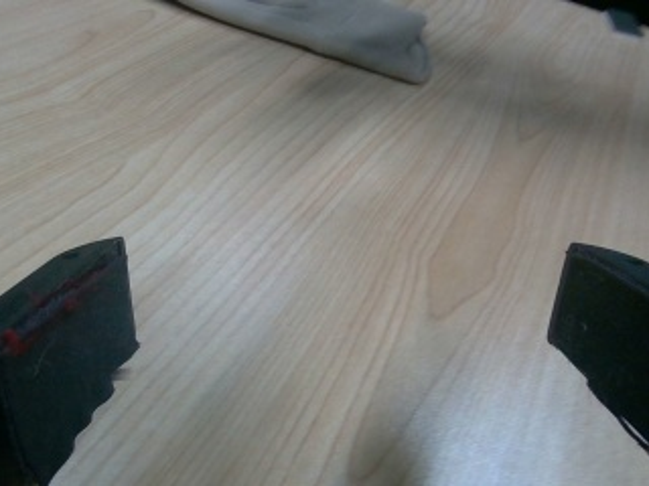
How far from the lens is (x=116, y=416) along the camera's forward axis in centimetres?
11.0

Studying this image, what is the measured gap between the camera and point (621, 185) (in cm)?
21.7

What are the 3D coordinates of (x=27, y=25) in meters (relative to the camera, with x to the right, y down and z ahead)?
(-0.161, -0.118, 0.228)

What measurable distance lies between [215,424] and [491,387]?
0.267ft

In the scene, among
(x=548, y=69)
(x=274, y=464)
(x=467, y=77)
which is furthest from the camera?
(x=548, y=69)

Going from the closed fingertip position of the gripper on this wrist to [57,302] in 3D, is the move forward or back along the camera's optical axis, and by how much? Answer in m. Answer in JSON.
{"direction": "back", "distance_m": 0.052}

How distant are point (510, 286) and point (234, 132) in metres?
0.130

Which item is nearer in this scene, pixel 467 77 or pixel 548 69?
pixel 467 77

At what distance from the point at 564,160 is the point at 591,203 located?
0.030 meters

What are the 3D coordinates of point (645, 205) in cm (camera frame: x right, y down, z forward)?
(14.7, -1.7, 20.8)

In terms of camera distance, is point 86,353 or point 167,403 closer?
point 86,353

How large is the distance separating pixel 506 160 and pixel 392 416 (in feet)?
0.469

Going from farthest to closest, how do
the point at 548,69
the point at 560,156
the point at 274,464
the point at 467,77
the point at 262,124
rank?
the point at 548,69 → the point at 467,77 → the point at 560,156 → the point at 262,124 → the point at 274,464

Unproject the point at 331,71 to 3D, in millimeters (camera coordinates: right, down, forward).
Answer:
(4, -95, 245)

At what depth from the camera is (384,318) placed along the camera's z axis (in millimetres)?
144

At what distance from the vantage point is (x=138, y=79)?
0.689ft

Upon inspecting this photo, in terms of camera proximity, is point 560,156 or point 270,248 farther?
point 560,156

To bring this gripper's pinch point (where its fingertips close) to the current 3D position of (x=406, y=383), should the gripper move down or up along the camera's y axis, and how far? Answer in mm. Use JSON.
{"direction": "down", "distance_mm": 34}

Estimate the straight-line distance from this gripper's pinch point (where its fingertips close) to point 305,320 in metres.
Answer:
0.031

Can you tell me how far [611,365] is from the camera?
0.259 ft

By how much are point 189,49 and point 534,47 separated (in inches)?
9.19

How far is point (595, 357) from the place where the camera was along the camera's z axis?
0.082m

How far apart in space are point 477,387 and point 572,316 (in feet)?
0.180

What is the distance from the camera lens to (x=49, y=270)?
69mm

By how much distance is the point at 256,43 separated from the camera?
25.3cm

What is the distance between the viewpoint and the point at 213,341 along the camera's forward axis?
129mm

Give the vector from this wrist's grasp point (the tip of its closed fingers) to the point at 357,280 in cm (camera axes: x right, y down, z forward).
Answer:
(0.8, 0.5, 3.9)
